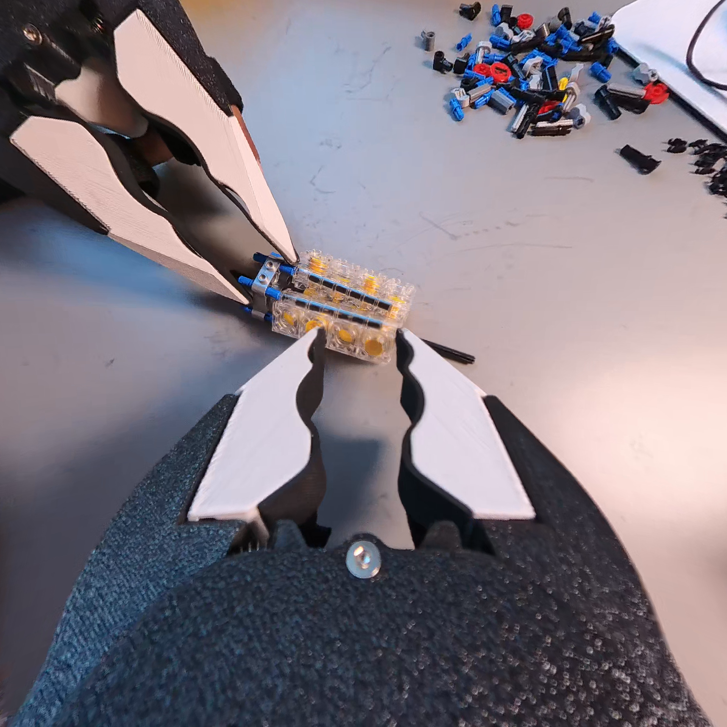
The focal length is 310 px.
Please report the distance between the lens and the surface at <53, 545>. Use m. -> approximately 0.155 m
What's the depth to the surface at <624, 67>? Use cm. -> approximately 22.1 cm
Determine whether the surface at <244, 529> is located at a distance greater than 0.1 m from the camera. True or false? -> false
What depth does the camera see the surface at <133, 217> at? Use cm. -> approximately 13.4 cm
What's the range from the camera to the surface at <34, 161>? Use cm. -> approximately 12.0 cm
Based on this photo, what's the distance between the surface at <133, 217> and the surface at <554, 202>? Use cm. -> approximately 23.5 cm
